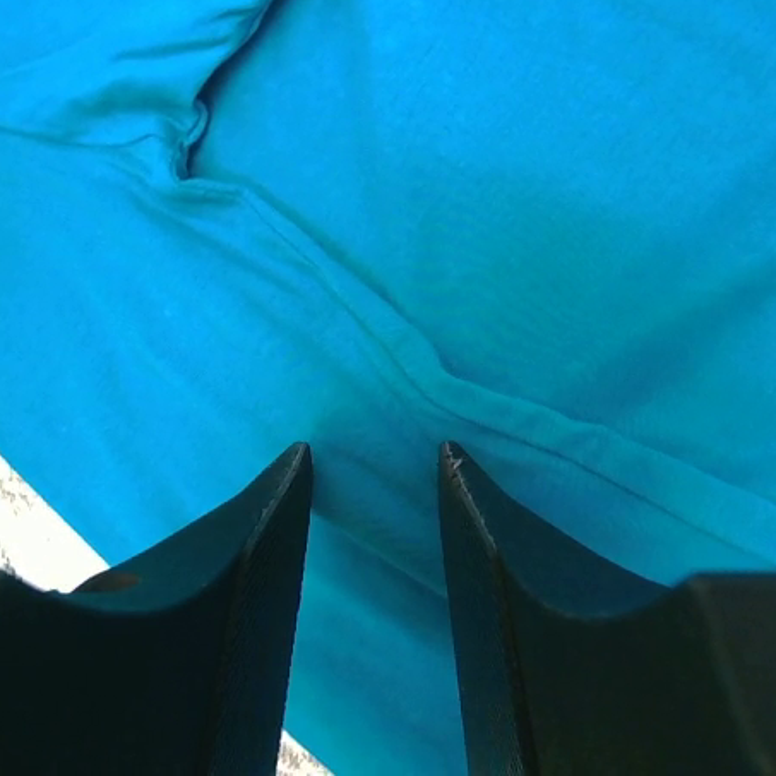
1. Would the gripper have to move left or right to meet the blue fabric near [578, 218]? Use a full sentence.
Relative to the gripper, the blue fabric is on the right.
